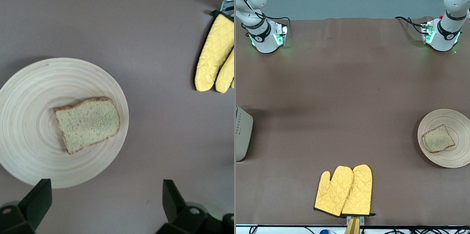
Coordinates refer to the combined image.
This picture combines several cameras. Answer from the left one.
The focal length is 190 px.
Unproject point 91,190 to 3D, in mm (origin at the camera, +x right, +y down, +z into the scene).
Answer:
(-74, 212, 546)

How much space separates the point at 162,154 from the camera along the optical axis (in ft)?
2.07

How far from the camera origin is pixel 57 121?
43.8 cm

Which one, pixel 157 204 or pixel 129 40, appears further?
pixel 157 204

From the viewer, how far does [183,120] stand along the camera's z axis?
628mm

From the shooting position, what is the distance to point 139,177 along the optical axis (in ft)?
2.02

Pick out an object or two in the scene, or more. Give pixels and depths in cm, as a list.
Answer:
- plate (20, 122): 39.1 cm

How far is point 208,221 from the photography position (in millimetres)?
99

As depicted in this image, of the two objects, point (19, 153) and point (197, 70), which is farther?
point (197, 70)

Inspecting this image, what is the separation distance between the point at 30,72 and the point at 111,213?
1.611ft

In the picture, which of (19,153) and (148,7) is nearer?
(19,153)

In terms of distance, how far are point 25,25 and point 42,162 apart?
0.29 meters

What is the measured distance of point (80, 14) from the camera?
1.323 ft

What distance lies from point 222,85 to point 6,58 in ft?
2.04

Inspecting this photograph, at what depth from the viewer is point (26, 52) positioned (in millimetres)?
380

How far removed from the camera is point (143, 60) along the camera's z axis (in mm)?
501

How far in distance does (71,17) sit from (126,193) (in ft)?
1.70

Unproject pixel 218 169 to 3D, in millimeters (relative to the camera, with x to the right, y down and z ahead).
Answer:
(443, 228, 815)
